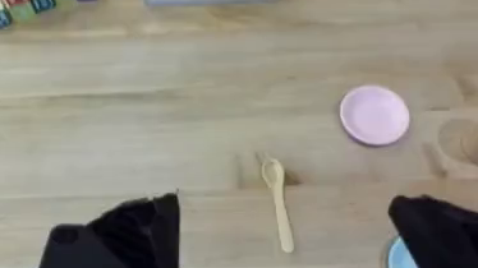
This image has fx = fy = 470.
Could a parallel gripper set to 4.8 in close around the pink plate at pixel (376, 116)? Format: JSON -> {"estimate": true}
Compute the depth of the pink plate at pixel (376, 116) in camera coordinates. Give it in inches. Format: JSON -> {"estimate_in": 21.8}
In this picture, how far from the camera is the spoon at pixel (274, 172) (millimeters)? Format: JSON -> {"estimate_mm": 538}
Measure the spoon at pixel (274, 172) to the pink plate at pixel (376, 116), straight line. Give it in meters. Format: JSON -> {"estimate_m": 0.143}
